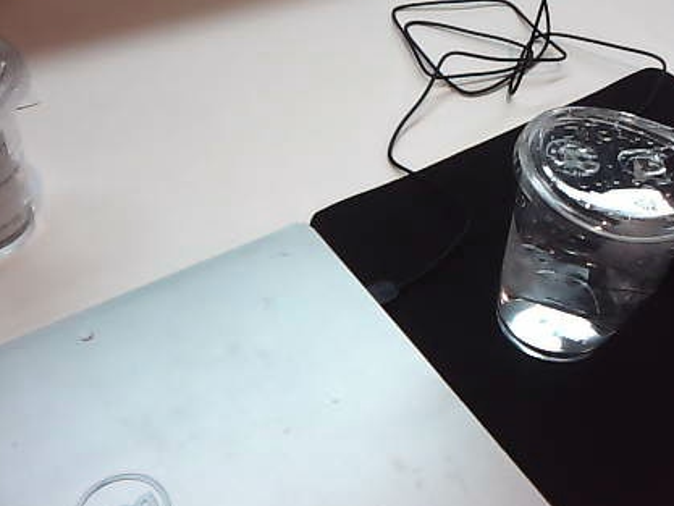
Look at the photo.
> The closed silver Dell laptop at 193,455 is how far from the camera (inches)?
Around 13.6 inches.
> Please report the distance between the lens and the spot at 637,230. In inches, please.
Around 12.3 inches.
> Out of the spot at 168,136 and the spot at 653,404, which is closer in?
The spot at 653,404.
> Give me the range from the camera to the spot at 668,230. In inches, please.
Around 12.3 inches.
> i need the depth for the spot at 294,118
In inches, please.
Around 21.6 inches.
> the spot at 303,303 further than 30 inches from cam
Nope.
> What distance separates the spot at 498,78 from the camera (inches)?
Around 23.6 inches.
